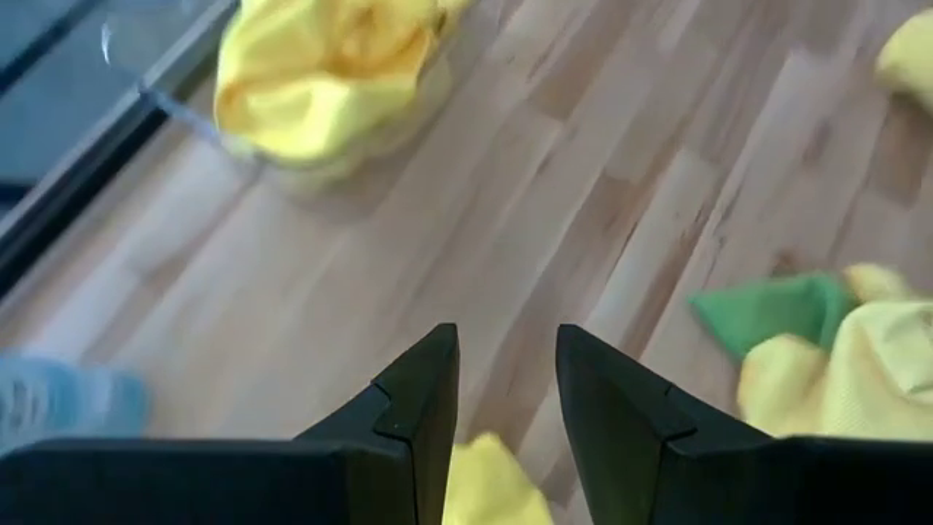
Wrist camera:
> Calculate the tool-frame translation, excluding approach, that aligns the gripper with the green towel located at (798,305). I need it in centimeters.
Shift 21.7 centimeters right and 8.1 centimeters down.
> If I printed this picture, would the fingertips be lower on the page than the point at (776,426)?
No.
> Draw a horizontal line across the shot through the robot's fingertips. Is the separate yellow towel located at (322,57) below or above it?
The separate yellow towel located at (322,57) appears above the robot's fingertips in the shot.
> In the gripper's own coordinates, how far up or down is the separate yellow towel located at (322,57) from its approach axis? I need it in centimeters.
Move 7.9 centimeters up.
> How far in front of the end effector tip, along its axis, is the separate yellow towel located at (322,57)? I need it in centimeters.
It's 23.3 centimeters.
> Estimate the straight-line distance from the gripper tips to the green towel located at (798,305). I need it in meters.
Looks like 0.307 meters.
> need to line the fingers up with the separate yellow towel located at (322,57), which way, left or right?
Should be left.
